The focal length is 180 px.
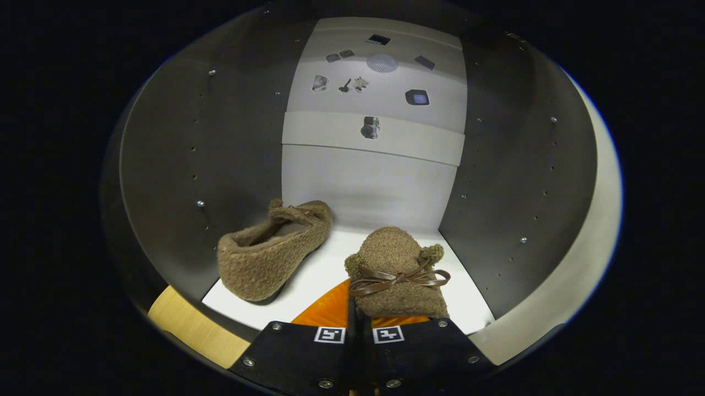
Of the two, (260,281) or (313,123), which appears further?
(313,123)

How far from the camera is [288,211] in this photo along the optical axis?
0.204 metres

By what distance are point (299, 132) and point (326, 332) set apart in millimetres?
322

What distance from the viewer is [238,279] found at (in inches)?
4.45

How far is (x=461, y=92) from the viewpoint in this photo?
23.8cm

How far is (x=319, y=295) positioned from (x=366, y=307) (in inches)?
4.10

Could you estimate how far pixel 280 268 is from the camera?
0.145 m

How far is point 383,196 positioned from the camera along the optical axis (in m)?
0.327

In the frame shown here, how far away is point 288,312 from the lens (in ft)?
0.464

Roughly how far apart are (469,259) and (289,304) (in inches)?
10.07

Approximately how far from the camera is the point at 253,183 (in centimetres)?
23.0

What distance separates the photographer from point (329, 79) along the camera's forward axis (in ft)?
0.813

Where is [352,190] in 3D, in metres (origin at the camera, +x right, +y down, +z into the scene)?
(-0.010, -0.032, 0.324)

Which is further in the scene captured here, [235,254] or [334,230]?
[334,230]

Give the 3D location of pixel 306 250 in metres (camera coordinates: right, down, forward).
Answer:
(-0.059, 0.060, 0.198)

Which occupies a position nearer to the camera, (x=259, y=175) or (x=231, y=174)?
(x=231, y=174)

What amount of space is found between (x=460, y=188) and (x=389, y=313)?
0.923 feet
